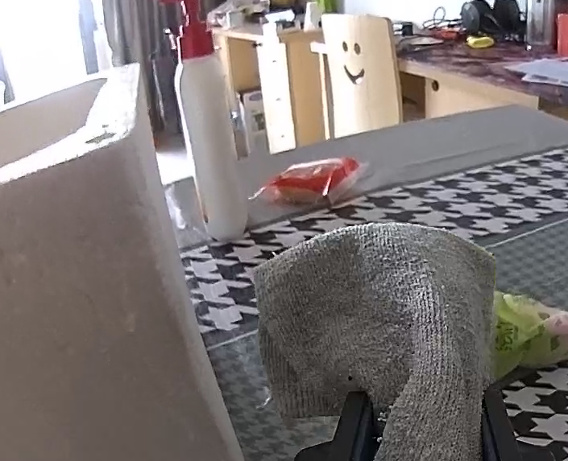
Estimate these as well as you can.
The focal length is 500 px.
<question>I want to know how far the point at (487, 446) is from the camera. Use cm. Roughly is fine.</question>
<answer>~9 centimetres</answer>
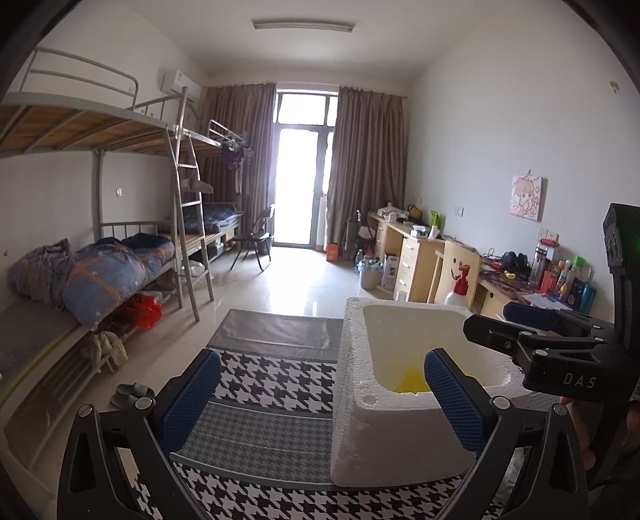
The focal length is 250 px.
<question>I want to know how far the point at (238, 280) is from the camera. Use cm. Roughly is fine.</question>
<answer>~252 centimetres</answer>
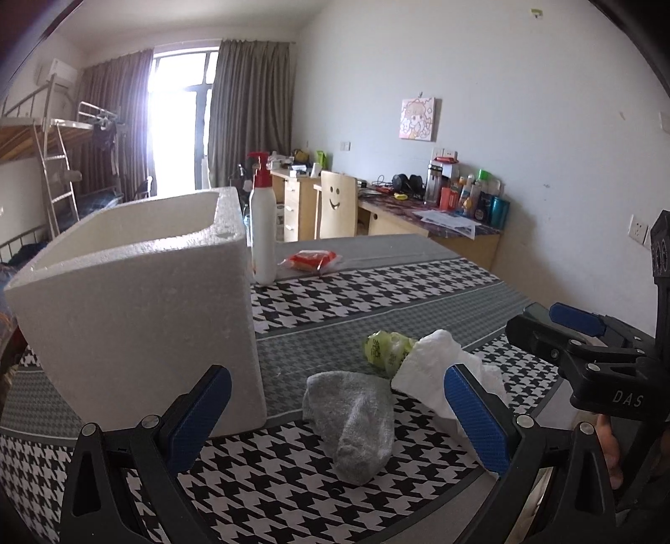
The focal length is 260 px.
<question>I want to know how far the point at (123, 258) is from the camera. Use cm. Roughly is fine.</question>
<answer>~8 centimetres</answer>
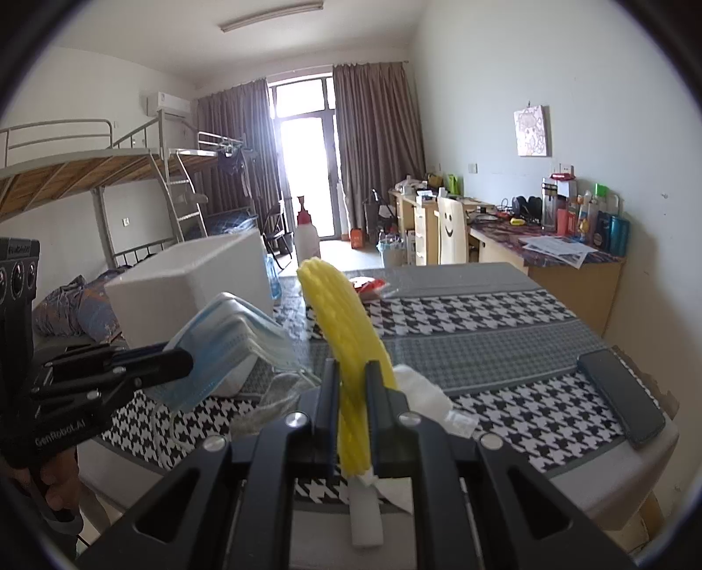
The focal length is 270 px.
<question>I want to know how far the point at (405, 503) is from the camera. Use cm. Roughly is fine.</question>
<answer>~16 centimetres</answer>
